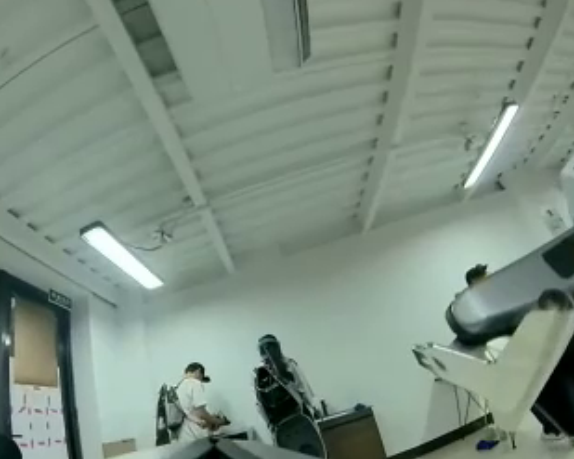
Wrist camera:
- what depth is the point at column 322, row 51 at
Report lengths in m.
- 1.963 m
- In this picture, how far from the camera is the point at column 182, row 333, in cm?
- 310.0 cm
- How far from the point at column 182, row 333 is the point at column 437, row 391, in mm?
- 3131 mm
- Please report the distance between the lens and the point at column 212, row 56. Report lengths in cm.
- 138.3 cm
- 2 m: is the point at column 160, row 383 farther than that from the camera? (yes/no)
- yes
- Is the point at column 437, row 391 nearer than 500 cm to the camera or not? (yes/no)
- yes
